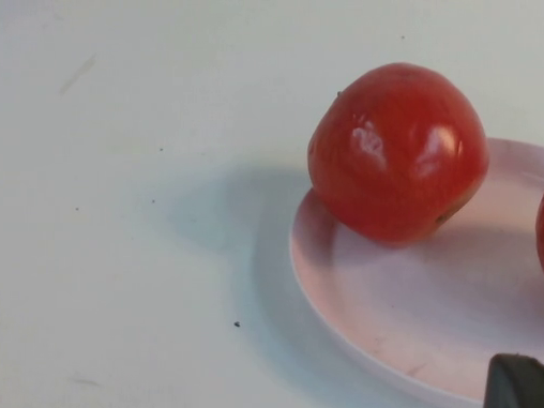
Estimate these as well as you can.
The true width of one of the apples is 0.077 metres.
